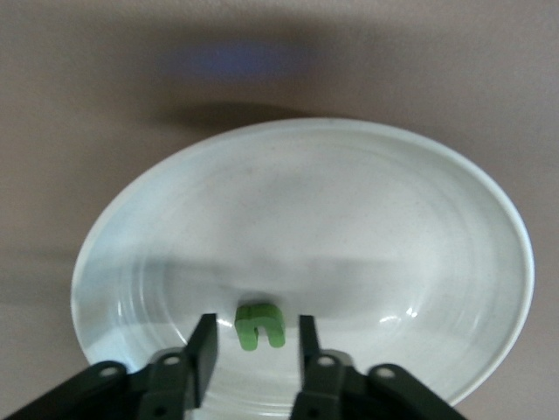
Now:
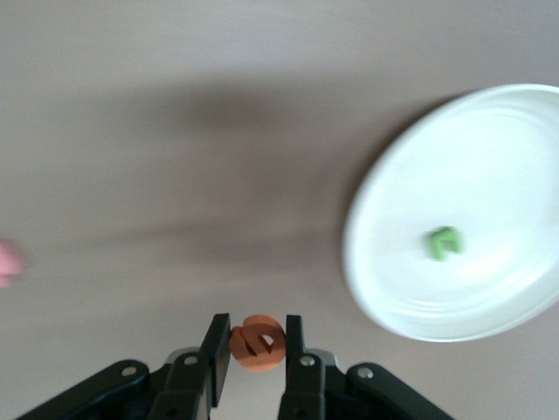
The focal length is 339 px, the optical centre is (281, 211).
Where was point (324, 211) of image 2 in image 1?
[65, 235]
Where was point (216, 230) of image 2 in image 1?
out of view
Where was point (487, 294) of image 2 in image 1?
hidden
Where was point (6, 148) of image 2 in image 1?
out of view
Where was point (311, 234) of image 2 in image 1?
[46, 263]
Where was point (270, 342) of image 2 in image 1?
moved
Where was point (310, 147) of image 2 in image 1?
[30, 128]
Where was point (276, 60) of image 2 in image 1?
out of view
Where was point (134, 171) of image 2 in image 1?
out of view
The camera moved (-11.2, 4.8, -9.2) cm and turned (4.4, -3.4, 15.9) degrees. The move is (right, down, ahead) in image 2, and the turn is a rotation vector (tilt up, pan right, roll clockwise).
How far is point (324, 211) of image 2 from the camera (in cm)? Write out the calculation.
In image 1: (65, 235)
Lens distortion: small
Without the rotation = (65, 235) rotated by (-4.4, 3.4, -15.9) degrees = (107, 314)
Disparity in x = 107 − 324 = -217 px
Pixels from centre = 107 − 281 = -174 px
Depth = (focal length × move right − pixels from centre × move ahead) ÷ disparity = (339 × (-11.2) − (-174) × (-9.2)) ÷ (-217) = (-3796.8 − 1600.8) ÷ (-217) = -5397.6 ÷ (-217) = 24.9 cm
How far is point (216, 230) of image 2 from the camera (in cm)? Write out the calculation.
In image 1: out of view, so can't triangulate
Estimated depth ≈ 24.4 cm
